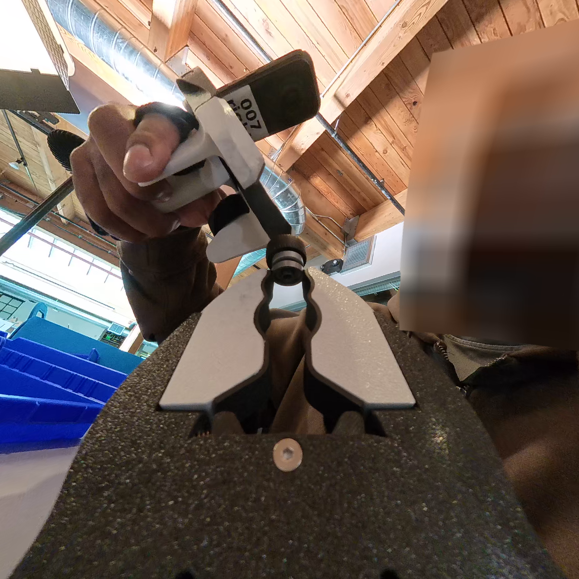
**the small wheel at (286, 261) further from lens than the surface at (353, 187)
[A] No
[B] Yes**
[A] No

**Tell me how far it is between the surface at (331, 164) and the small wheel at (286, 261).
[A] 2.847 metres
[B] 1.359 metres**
[A] 2.847 metres

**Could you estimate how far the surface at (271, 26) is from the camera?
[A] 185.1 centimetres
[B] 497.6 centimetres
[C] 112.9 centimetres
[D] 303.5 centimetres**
[A] 185.1 centimetres

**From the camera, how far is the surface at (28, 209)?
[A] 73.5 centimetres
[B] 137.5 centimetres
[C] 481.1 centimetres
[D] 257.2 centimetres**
[C] 481.1 centimetres

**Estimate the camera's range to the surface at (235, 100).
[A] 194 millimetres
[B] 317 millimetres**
[A] 194 millimetres

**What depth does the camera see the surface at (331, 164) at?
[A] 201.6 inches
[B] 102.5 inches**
[B] 102.5 inches

